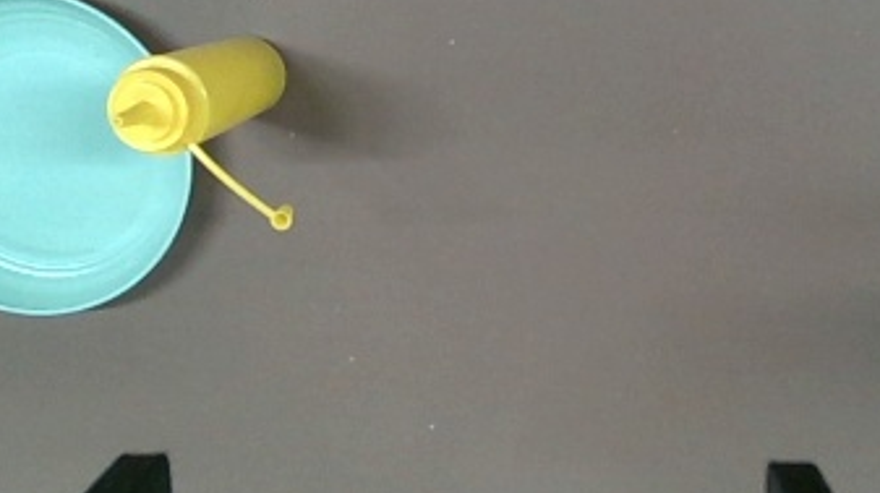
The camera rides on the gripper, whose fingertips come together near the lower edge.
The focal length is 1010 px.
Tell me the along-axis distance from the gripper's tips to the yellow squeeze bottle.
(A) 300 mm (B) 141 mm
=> (A)
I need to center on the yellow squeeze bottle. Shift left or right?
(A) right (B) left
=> (B)
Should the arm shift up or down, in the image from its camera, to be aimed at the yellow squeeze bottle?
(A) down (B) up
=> (B)
